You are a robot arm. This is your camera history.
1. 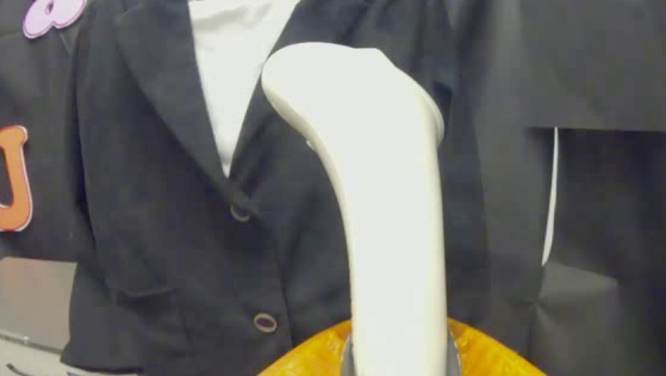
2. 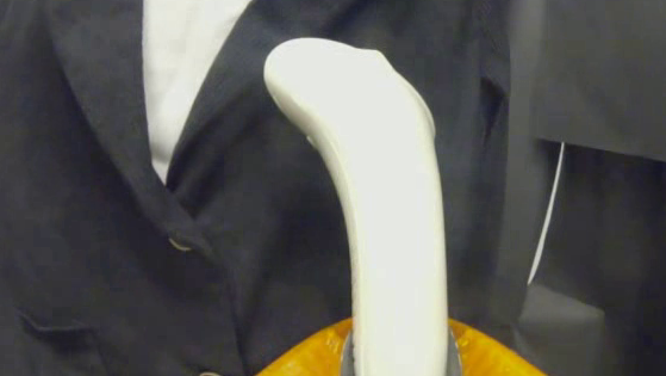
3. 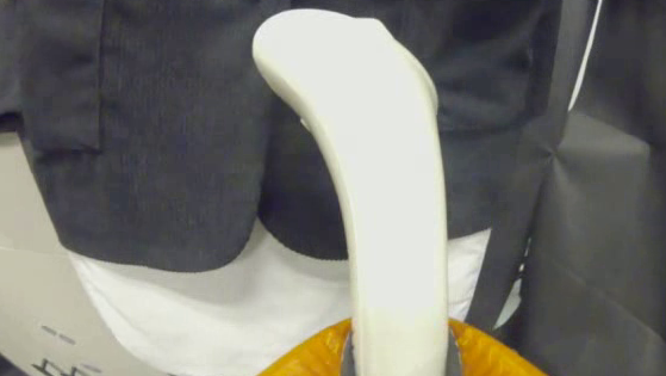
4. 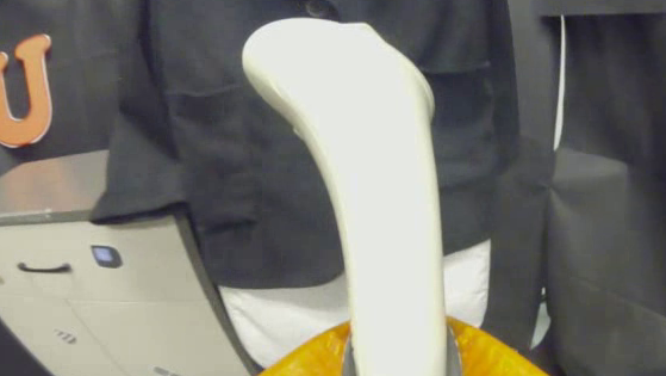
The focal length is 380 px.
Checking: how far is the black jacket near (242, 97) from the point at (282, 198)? 127 millimeters
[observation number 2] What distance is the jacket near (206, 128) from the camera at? 200 millimeters
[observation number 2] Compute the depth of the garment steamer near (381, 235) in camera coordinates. 118 millimeters
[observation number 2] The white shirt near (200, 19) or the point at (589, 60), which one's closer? The white shirt near (200, 19)
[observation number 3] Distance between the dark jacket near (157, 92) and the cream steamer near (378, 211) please 172 millimeters
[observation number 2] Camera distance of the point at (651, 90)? 426 millimeters
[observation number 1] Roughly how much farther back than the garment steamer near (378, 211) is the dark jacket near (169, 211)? 212 millimeters
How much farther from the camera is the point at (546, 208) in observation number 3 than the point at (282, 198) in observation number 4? 428 millimeters
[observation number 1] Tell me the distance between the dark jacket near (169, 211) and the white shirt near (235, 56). 174 millimeters
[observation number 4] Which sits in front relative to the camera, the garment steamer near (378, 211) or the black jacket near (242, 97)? The garment steamer
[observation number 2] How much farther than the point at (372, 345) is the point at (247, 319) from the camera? 115 millimeters
